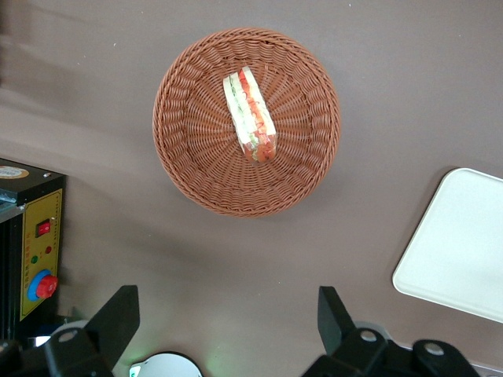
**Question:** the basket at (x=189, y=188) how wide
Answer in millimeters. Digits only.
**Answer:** 291

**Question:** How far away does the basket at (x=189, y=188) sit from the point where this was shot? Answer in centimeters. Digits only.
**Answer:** 50.6

